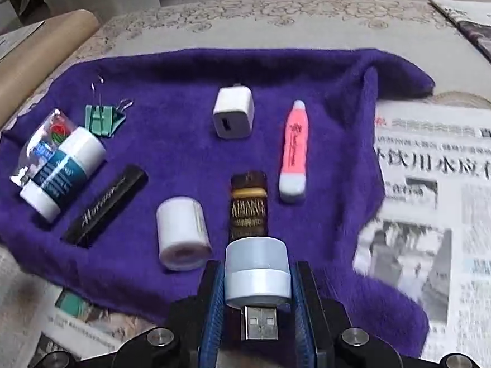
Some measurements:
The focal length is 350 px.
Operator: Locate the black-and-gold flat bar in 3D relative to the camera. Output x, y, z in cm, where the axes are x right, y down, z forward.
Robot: -0.4, 1.3, 20.2
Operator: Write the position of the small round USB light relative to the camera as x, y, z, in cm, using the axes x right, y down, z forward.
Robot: 0.0, 2.8, 10.8
